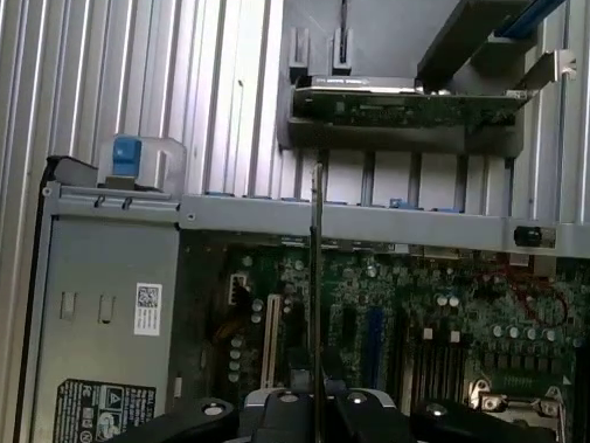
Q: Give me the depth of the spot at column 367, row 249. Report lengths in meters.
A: approx. 0.297 metres
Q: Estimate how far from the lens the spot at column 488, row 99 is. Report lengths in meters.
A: approx. 0.317 metres
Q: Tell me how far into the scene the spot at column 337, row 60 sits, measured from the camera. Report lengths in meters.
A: approx. 0.376 metres
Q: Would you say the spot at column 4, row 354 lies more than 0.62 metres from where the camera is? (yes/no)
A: no
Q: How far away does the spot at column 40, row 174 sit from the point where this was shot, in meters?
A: approx. 0.394 metres
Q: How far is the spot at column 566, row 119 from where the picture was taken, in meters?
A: approx. 0.400 metres
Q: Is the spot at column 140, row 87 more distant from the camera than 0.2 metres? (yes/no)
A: yes
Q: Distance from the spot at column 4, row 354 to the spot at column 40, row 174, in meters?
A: approx. 0.159 metres
